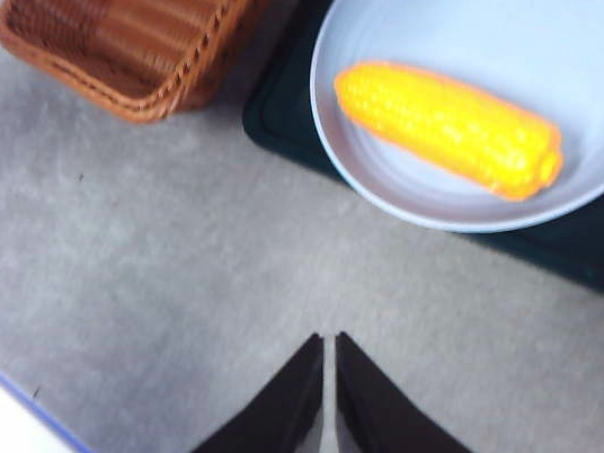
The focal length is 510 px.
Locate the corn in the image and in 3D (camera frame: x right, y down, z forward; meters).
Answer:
(447,129), at (0.074, -0.050, 0.255)

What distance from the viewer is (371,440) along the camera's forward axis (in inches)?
2.93

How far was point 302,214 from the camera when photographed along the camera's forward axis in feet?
1.07

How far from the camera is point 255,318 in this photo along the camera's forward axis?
32.1cm

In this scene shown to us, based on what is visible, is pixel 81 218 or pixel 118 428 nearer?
pixel 118 428

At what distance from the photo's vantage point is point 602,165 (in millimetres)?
252

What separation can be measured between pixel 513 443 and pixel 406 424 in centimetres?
21.2

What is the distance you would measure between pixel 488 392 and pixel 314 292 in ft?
0.37

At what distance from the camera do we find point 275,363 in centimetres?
30.9

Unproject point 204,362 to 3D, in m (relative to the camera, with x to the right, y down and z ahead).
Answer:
(-0.062, 0.086, 0.326)

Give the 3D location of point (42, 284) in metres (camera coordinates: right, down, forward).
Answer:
(-0.193, 0.043, 0.390)

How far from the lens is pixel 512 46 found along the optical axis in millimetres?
296

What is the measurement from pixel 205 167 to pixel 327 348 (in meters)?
0.15

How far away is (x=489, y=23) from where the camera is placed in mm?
304

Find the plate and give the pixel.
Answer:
[498,14]

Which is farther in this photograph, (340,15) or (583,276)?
(340,15)

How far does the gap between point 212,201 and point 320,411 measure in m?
0.26

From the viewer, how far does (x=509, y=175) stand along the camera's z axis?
0.24 metres
